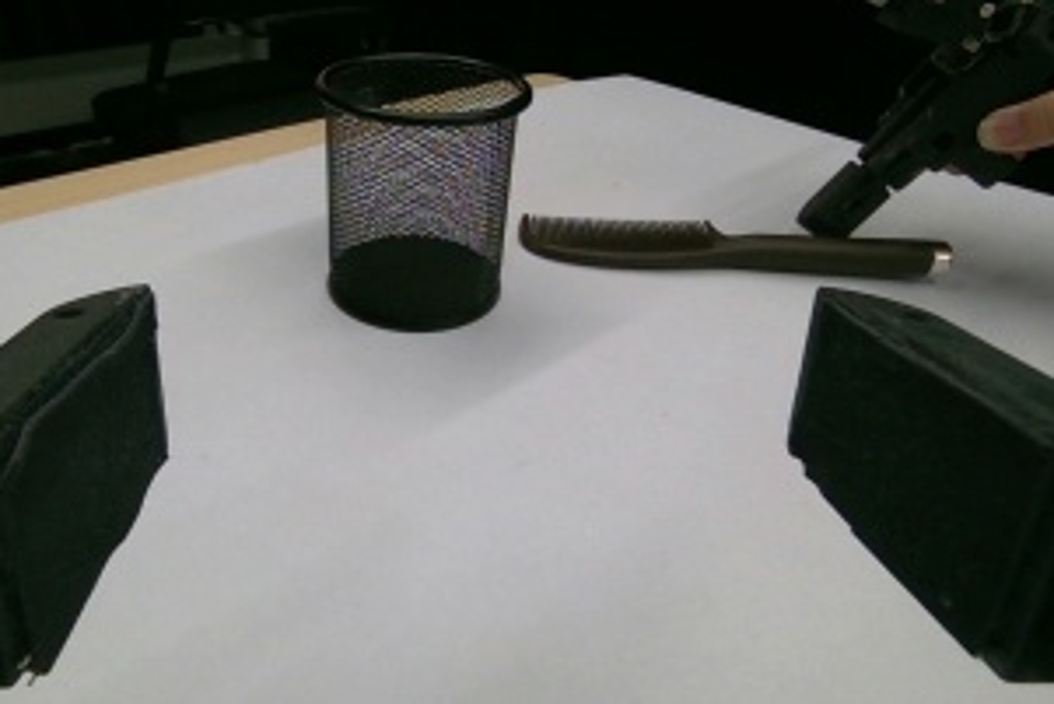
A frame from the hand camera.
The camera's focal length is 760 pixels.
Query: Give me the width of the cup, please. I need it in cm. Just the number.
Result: 7.4
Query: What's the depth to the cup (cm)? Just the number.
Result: 30.9
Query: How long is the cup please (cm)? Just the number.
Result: 12.8
